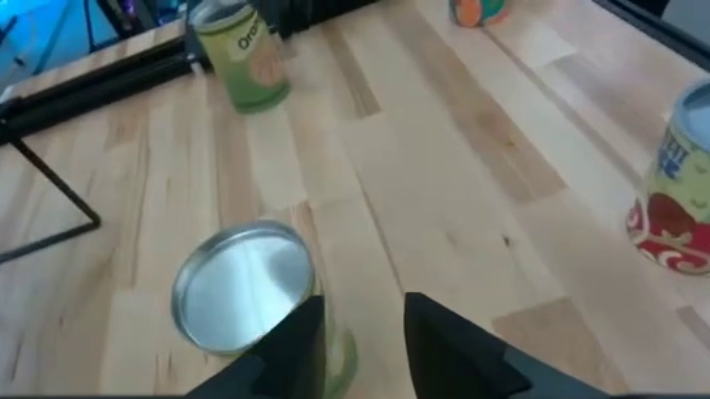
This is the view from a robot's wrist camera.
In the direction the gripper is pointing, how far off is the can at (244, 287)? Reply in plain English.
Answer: Close to 71 mm.
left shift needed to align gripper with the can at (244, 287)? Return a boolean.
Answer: True
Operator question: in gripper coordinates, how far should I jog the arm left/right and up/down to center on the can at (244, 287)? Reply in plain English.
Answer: It's 45 mm left and 28 mm down.
